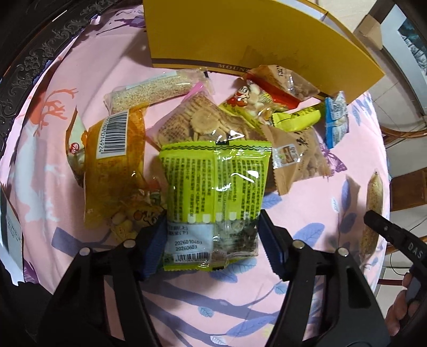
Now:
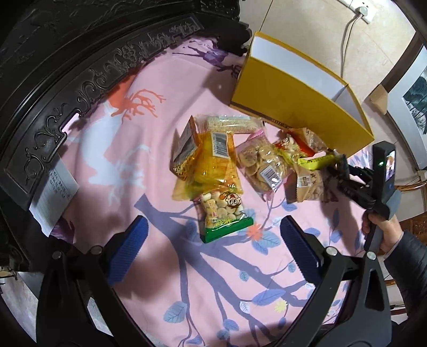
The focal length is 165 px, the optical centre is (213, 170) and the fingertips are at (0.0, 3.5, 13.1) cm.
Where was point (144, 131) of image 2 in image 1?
[48, 146]
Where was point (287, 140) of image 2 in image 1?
[246, 89]
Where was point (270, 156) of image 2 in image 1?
[212, 123]
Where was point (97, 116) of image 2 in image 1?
[22, 142]
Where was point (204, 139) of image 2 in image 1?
[89, 134]
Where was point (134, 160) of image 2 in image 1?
[44, 188]
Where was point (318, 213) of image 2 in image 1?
[319, 197]
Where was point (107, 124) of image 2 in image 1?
[31, 147]
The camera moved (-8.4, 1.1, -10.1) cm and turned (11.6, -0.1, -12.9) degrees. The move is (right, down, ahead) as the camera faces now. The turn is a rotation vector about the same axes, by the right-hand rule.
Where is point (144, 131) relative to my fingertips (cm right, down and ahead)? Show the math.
In image 1: (48, 146)
Lens distortion: too large to triangulate
Depth by eye: about 22.8 cm
Right of the camera: about -10.3 cm
Down from the camera: about -5.8 cm
From the fingertips = (right, down, depth) - fingertips = (-10.3, -5.8, 22.8) - (0.0, 3.5, 13.1) = (-10.3, -9.3, 9.7) cm
Between the fingers? no
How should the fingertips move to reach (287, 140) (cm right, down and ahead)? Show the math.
In image 1: (246, 89)
Lens distortion: too large to triangulate
Depth by eye: about 27.3 cm
Right of the camera: about 13.5 cm
Down from the camera: about -5.4 cm
From the fingertips = (right, down, depth) - fingertips = (13.5, -5.4, 27.3) - (0.0, 3.5, 13.1) = (13.5, -8.9, 14.2) cm
Between the fingers? no
